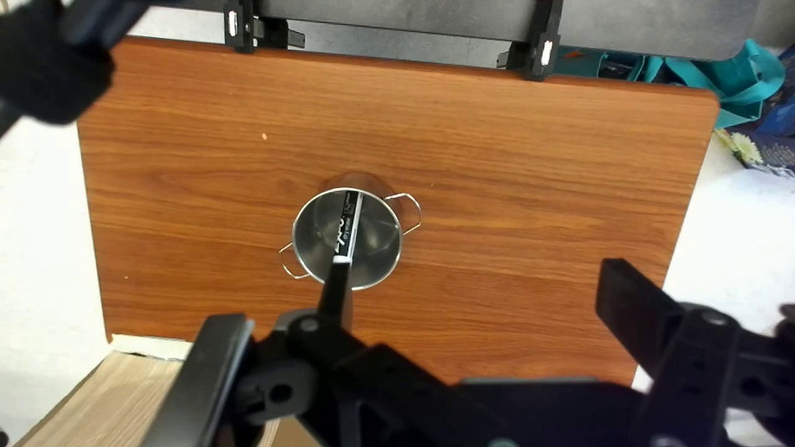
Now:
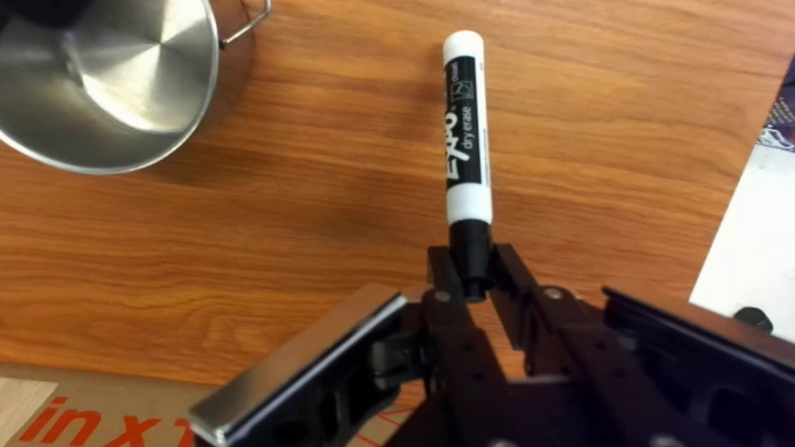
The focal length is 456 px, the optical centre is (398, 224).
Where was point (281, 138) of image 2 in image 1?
[413, 255]
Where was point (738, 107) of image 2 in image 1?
[660, 231]
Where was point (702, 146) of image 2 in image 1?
[642, 251]
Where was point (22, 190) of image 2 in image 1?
[286, 283]
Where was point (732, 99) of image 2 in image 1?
[656, 228]
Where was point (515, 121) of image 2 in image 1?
[535, 243]
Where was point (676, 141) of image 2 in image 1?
[626, 249]
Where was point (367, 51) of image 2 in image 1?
[457, 214]
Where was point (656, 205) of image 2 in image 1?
hidden
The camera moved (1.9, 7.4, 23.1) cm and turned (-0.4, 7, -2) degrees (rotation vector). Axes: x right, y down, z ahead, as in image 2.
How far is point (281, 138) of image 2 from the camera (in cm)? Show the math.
In image 1: (413, 255)
Lens distortion: small
With the camera's turn undone = (413, 255) rotated by (0.4, -7, 2) degrees = (356, 251)
Shift in y = 251 − 138 = 113 px
Pixels from centre = 251 − 224 = 27 px
Depth = (focal length × move down − pixels from centre × move ahead) ÷ shift = (456 × 7.4 − 27 × 23.1) ÷ 113 = (3374.4 − 623.7) ÷ 113 = 2750.7 ÷ 113 = 24.3 cm
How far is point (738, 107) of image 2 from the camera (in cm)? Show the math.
In image 1: (660, 231)
Lens distortion: small
With the camera's turn undone = (660, 231) rotated by (0.4, -7, 2) degrees = (590, 235)
Shift in x = 590 − 738 = -148 px
Pixels from centre = 590 − 398 = 192 px
Depth = (focal length × move right − pixels from centre × move ahead) ÷ shift = (456 × 1.9 − 192 × 23.1) ÷ (-148) = (866.4 − 4435.2) ÷ (-148) = -3568.8 ÷ (-148) = 24.1 cm
